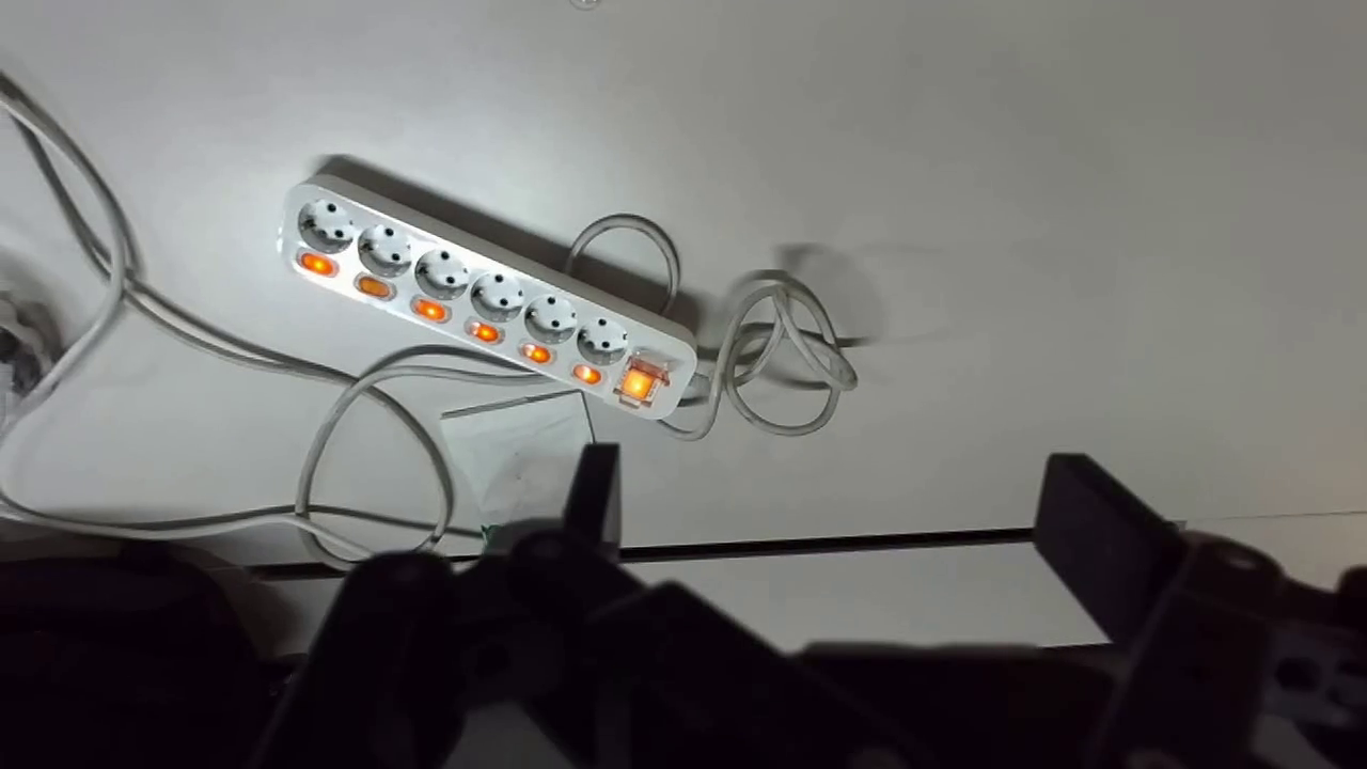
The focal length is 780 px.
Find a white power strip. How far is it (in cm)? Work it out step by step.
Location: (377, 252)
Edge pixels: (284, 212), (688, 384)
Size in pixels = sqrt((688 - 284)^2 + (384 - 212)^2) = 439 px
Physical size ≈ 31.2 cm
Distance = focal length * physical size / size in pixels = 780 * 31.2 / 439 = 55.4 cm
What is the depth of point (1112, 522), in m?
0.135
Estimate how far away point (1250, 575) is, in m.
0.112
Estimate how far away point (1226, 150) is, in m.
0.615
